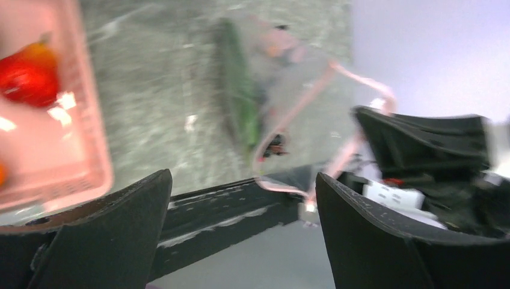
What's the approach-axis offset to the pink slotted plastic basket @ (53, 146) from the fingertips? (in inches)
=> I'd say 4.8 inches.
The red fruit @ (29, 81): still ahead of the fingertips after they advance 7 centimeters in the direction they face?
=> yes
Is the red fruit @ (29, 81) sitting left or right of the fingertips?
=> Left, judging by the image.
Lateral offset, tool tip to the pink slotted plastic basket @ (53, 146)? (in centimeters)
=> 24.9 centimeters to the left, approximately.
